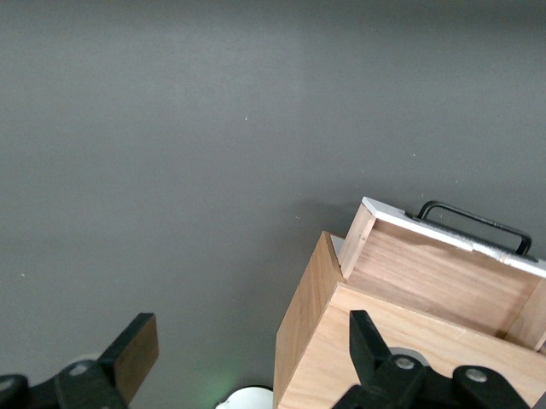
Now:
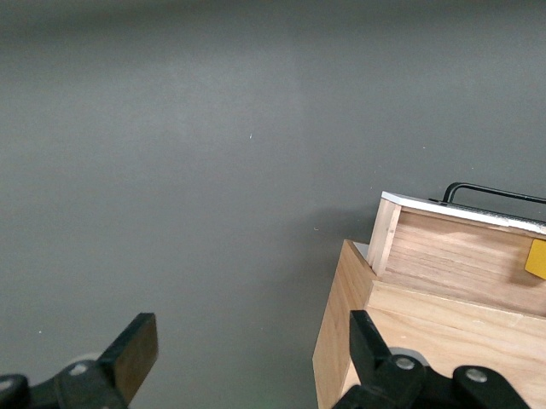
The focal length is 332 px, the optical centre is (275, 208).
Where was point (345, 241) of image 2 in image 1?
[323, 233]
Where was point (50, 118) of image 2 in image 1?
[44, 69]
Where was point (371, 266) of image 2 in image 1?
[340, 265]
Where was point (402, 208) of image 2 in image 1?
[377, 219]
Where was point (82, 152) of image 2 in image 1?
[75, 108]
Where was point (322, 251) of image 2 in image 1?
[300, 239]
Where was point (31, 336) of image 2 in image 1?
[14, 278]
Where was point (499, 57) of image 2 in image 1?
[505, 76]
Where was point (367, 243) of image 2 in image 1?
[342, 238]
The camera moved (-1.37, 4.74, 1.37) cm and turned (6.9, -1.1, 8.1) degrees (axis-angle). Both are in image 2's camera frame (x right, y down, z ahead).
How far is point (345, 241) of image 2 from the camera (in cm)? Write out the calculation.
Same point in image 1: (323, 233)
Lens distortion: small
Corrected for the turn = (323, 233) rotated by (-6.9, 1.1, -8.1) degrees = (336, 266)
Parallax in y = 266 - 241 = 25 px
Pixels from centre = 266 - 208 = 58 px
Depth = (focal length · move down - pixels from centre · move ahead) / parallax = (332 · 4.74 - 58 · 1.37) / 25 = (1573.68 - 79.46) / 25 = 1494.22 / 25 = 59.8 cm
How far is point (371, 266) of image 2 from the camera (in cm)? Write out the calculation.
Same point in image 1: (340, 265)
Lens distortion: small
Corrected for the turn = (340, 265) rotated by (-6.9, 1.1, -8.1) degrees = (359, 297)
Parallax in y = 297 - 266 = 31 px
Pixels from centre = 297 - 208 = 89 px
Depth = (focal length · move down - pixels from centre · move ahead) / parallax = (332 · 4.74 - 89 · 1.37) / 31 = (1573.68 - 121.93) / 31 = 1451.75 / 31 = 46.8 cm
